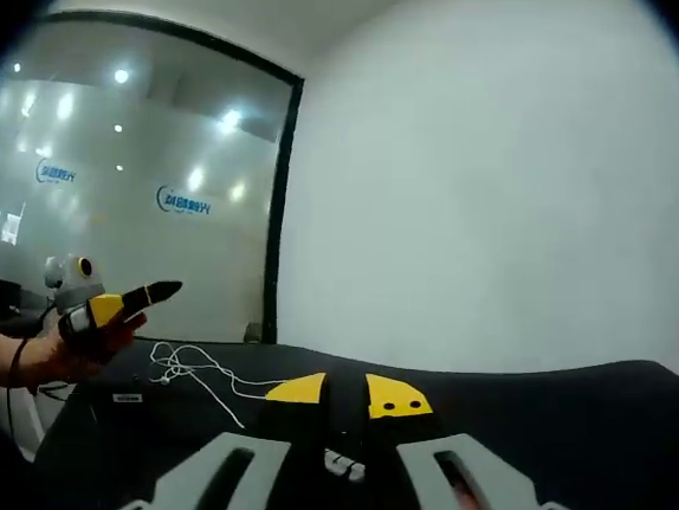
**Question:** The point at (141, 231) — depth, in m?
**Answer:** 0.735 m

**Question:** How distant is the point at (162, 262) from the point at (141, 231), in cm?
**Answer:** 15.2 cm

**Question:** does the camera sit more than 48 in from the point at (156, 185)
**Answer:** no

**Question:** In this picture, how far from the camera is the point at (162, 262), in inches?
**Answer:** 31.1 in

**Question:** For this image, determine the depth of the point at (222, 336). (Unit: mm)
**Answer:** 930 mm

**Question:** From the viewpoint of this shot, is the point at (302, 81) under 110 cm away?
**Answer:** no

